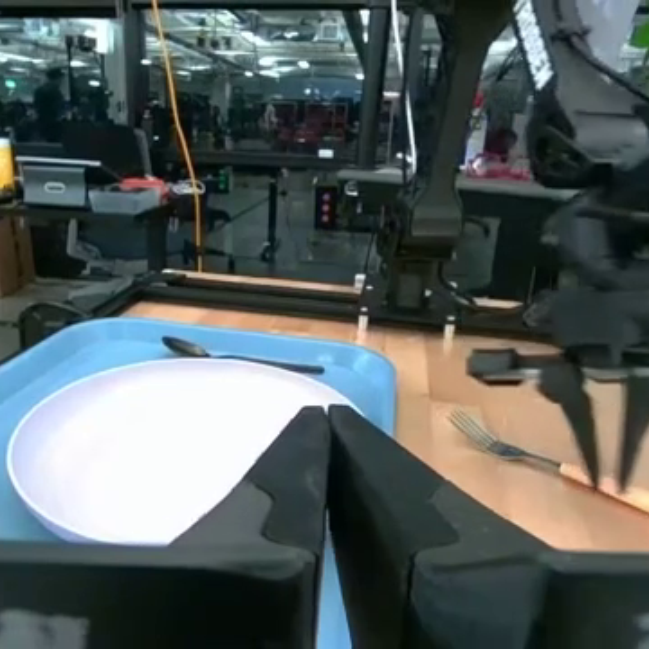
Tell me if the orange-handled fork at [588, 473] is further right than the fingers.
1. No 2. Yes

2

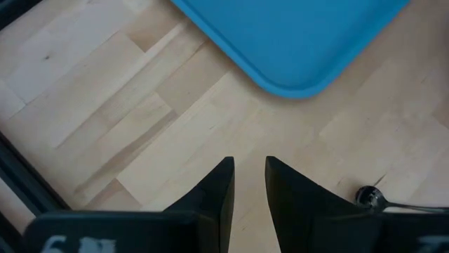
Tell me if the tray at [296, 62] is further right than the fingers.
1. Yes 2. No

1

